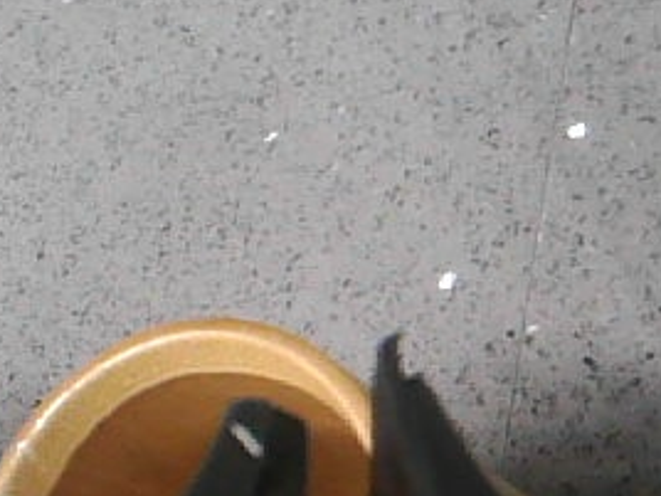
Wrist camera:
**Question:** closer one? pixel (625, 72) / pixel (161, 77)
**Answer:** Pixel (625, 72).

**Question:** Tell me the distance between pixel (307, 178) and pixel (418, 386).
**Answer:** Approximately 26.2cm.

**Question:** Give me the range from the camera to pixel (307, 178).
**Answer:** Approximately 37.6cm.

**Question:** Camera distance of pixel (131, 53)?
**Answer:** Approximately 43.7cm.

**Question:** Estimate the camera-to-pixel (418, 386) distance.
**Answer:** Approximately 11.7cm.

